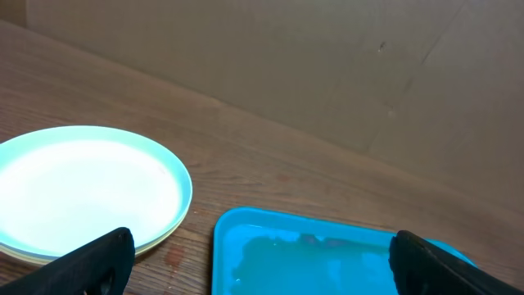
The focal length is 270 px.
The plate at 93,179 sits 0.27 metres from the gripper's fingertips.
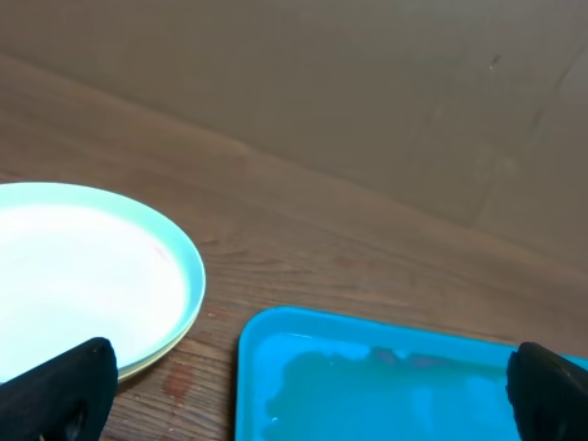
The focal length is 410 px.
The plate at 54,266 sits 0.27 metres from the gripper's fingertips.
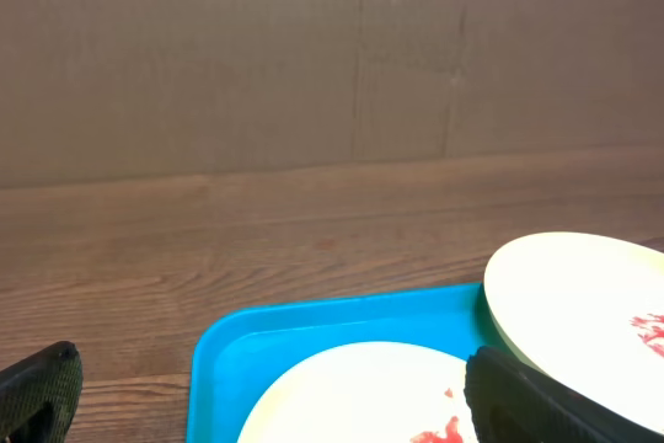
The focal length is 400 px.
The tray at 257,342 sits 0.23 metres from the gripper's fingertips.
